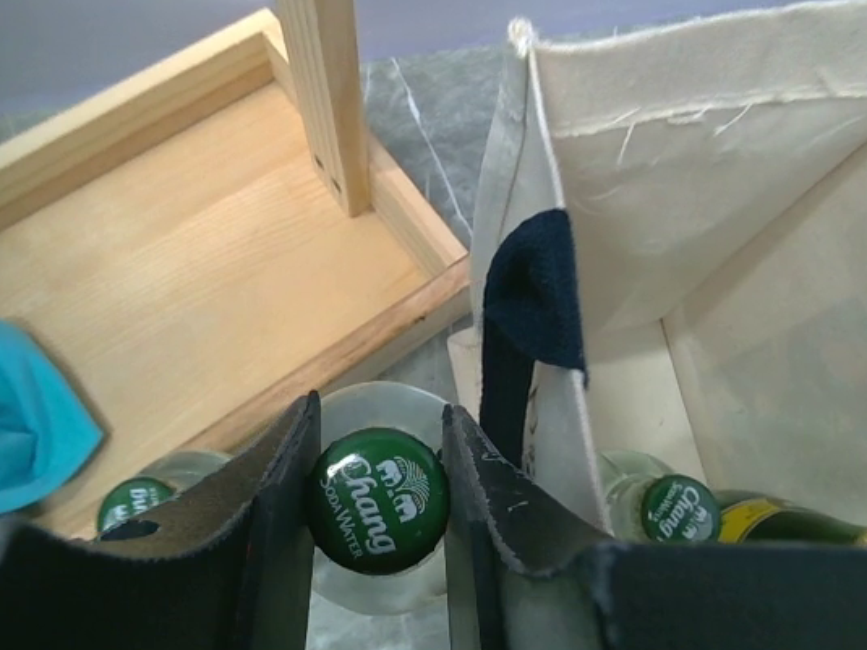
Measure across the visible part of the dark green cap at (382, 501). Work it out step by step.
True span ≈ 1.9 cm
Opposite edges: (307, 501), (448, 501)
Span in pixels = 448 - 307 = 141 px
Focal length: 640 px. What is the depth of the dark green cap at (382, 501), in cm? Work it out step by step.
Depth = focal length · true span / span in pixels = 640 · 1.9 / 141 = 8.6 cm
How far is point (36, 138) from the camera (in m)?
0.380
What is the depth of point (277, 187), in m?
0.425
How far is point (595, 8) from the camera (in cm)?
46.7
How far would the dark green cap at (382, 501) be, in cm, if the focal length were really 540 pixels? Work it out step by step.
Depth = focal length · true span / span in pixels = 540 · 1.9 / 141 = 7.3 cm
